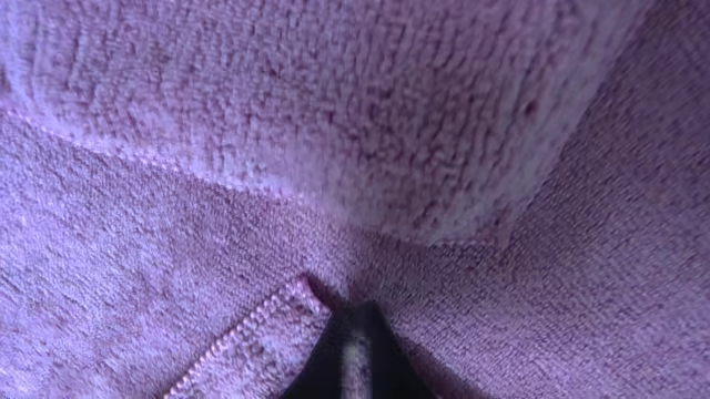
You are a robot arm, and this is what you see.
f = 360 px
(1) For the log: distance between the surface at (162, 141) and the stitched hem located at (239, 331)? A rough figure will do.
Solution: ~6 centimeters.
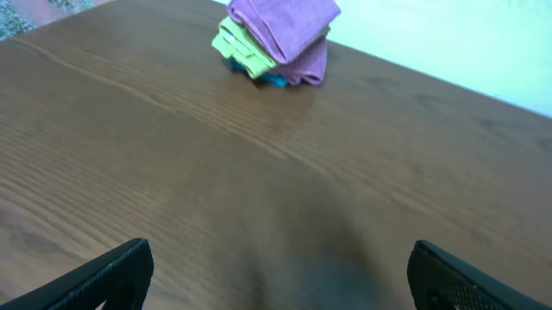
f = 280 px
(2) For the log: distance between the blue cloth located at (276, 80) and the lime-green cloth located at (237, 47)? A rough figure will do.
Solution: ~8 centimeters.
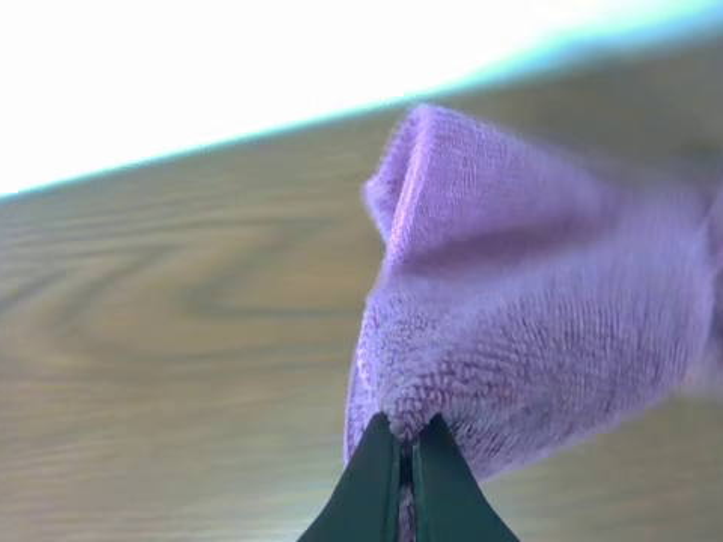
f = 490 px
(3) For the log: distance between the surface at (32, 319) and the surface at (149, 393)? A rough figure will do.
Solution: ~12 centimeters.
